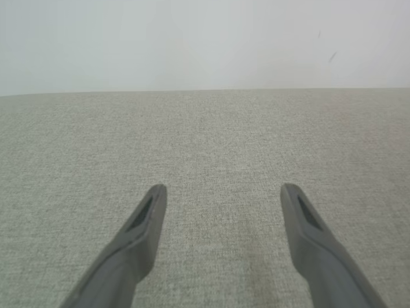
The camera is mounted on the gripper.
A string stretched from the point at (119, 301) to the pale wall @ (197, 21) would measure 48cm.
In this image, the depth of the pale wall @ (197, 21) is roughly 47cm.
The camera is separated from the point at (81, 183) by 19cm.
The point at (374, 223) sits 15cm from the camera.
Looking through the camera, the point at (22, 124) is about 27cm away.
